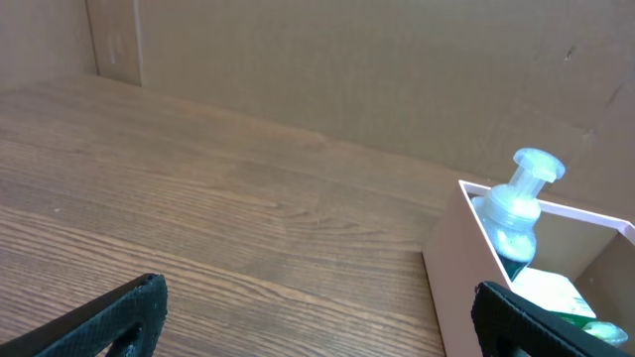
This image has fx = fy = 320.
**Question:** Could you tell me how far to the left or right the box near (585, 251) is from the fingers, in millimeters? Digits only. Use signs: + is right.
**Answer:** 297

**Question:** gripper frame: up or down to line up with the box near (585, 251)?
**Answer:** down

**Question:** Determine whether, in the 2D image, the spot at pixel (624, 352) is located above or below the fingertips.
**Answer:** below

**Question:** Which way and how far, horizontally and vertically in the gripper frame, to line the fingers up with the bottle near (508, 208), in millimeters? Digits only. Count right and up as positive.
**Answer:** 154, -63

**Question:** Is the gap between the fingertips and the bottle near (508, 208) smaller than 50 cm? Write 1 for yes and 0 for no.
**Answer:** 1

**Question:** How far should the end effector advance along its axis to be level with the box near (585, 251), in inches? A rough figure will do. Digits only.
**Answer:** 8

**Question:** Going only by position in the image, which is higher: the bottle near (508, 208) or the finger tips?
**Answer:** the bottle near (508, 208)

